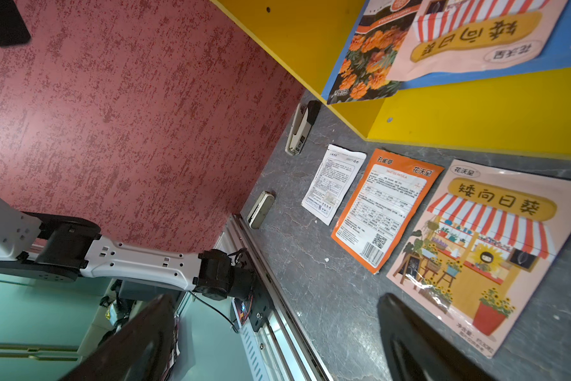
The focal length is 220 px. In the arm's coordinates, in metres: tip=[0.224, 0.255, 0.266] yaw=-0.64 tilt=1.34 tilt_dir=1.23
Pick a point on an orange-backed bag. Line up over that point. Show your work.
Orange-backed bag: pixel (398, 179)
Where the gripper would land: (470, 356)
Error right in the picture ≈ 0.015 m, after correcting for the viewing angle (in raw pixels, the point is left of the landing spot)
Error up in the picture ≈ 0.207 m
Picture right, in the arm's axes = (cos(yaw), sin(yaw)) = (cos(-0.64), sin(-0.64)) = (0.802, -0.597)
Picture up, in the arm's axes = (-sin(yaw), cos(yaw)) = (0.597, 0.802)
Move = error right × picture right + error up × picture up = 0.015 × (0.802, -0.597) + 0.207 × (0.597, 0.802) = (0.136, 0.157) m
Goal = tip + move = (0.224, 0.255) + (0.136, 0.157) = (0.360, 0.412) m
Distance to move = √(0.136² + 0.157²) = 0.208 m
Lined up already (within 0.02 m)? 0.208 ≥ 0.02, so no
